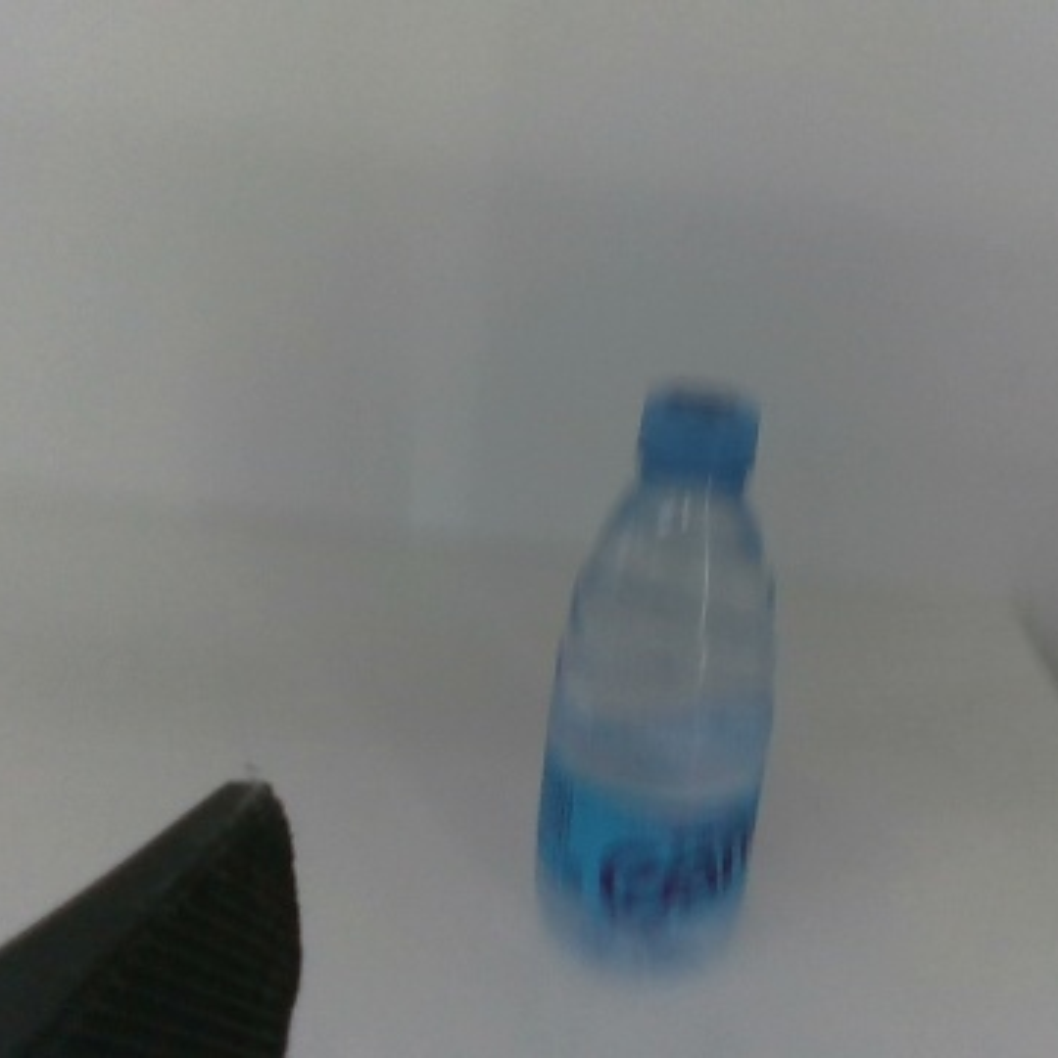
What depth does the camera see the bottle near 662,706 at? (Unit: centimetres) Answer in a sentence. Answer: The bottle near 662,706 is at a depth of 35.7 centimetres.
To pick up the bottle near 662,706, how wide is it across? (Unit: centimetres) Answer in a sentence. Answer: The physical width of the bottle near 662,706 comes out to 6.1 centimetres.
